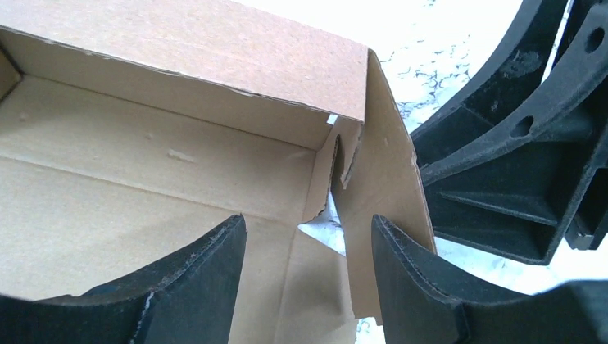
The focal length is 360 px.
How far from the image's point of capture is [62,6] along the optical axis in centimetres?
13.2

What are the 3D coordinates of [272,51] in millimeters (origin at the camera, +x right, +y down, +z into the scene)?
(-12, -48, 144)

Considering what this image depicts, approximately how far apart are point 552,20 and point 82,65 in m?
0.22

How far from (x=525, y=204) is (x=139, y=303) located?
147 mm

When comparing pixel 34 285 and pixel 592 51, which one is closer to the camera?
pixel 592 51

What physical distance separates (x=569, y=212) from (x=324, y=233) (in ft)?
0.41

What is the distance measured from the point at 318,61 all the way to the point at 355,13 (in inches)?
6.08

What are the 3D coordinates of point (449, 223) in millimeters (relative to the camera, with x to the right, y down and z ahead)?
(69, 24, 163)

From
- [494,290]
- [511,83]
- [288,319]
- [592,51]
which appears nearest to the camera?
[494,290]

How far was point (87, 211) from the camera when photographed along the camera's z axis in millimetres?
190

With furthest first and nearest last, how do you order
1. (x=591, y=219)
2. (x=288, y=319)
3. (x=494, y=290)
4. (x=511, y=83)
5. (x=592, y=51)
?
(x=288, y=319) > (x=511, y=83) > (x=591, y=219) > (x=592, y=51) > (x=494, y=290)

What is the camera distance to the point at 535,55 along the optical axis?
0.501 ft

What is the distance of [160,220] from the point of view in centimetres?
19.5

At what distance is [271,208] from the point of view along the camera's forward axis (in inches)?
8.27

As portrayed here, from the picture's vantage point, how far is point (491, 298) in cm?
6.3

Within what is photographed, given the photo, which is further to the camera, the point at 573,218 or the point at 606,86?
the point at 573,218

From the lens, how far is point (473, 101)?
0.17 meters

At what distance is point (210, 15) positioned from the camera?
145mm

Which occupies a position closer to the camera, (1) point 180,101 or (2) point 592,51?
(2) point 592,51

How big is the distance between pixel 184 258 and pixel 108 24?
93 mm

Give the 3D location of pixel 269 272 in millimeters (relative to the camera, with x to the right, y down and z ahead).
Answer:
(-19, 56, 199)

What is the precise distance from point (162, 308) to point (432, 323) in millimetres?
53

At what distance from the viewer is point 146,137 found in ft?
0.68
